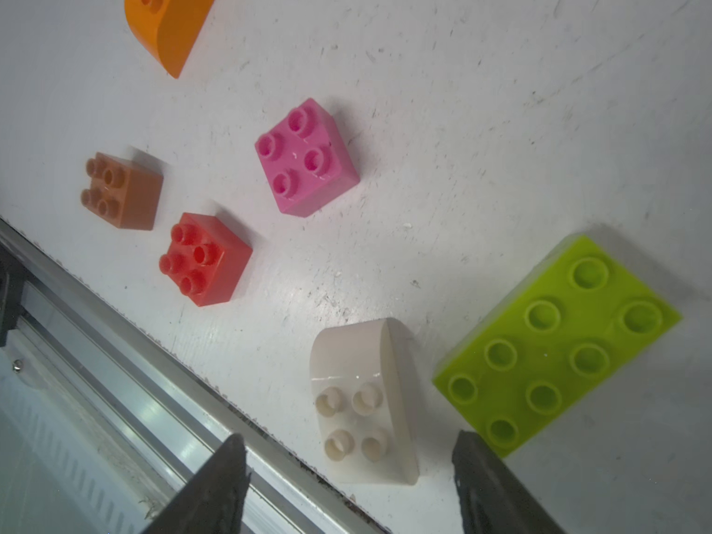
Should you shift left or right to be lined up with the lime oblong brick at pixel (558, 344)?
To center on the lime oblong brick at pixel (558, 344), the arm must translate right.
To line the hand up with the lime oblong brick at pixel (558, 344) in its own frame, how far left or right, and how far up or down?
The alignment correction needed for the lime oblong brick at pixel (558, 344) in the gripper's own frame is 6.1 centimetres right and 2.9 centimetres up.
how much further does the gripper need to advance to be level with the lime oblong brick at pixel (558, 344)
The approach depth from the fingertips to the lime oblong brick at pixel (558, 344) is about 0.9 centimetres.
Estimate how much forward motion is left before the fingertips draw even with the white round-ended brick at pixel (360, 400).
In the pointing direction, the distance still to close between the jaws and the white round-ended brick at pixel (360, 400) is 2.0 centimetres.
